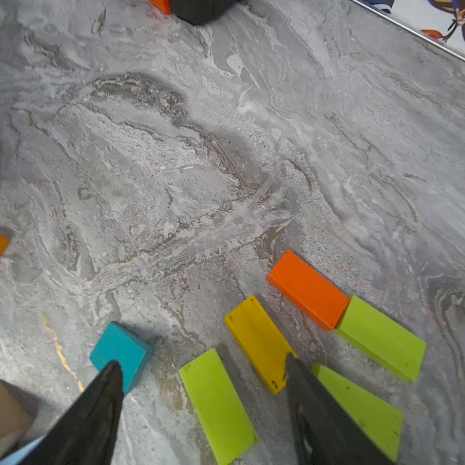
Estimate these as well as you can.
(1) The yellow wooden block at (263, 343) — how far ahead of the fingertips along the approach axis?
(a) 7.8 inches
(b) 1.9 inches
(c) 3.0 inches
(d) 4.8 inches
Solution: (c)
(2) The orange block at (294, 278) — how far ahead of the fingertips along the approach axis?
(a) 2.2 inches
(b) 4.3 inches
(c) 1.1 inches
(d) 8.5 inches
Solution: (b)
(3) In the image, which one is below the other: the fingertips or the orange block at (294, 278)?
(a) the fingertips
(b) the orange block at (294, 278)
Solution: (a)
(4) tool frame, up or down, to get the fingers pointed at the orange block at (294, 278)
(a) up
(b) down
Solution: (b)
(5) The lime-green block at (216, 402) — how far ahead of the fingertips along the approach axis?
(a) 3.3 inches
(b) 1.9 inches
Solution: (b)
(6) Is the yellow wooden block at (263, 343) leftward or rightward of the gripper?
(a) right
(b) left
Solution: (a)
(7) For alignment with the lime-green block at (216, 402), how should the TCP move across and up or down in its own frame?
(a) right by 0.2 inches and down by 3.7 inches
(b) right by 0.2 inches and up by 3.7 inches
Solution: (a)
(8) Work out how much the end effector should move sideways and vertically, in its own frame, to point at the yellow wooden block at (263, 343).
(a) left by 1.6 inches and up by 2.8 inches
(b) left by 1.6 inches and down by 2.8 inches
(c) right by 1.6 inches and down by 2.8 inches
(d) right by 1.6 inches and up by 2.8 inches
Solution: (c)
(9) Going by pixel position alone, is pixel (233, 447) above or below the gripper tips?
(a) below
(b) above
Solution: (a)
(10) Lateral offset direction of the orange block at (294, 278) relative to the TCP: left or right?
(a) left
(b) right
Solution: (b)
